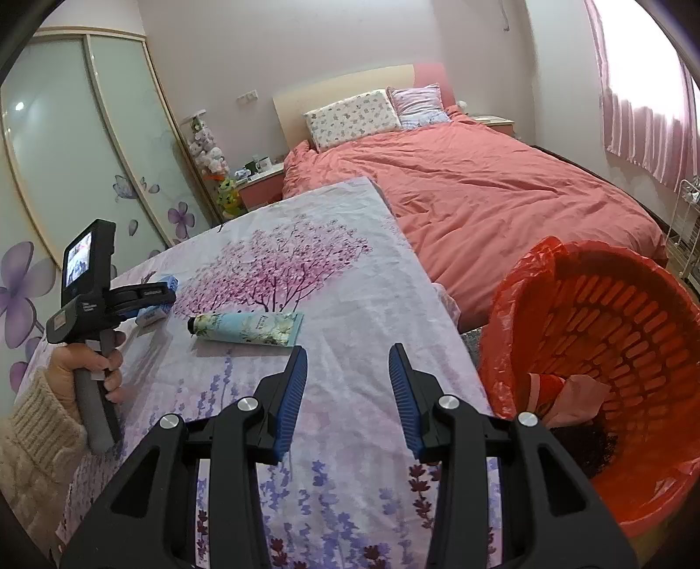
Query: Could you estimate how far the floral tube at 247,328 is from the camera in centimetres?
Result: In this image, the depth of the floral tube at 247,328 is roughly 20.6 cm.
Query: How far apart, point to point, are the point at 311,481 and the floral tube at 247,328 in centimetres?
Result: The point at 311,481 and the floral tube at 247,328 sit about 13.0 cm from each other.
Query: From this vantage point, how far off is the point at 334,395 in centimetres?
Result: The point at 334,395 appears at a camera distance of 15.9 cm.
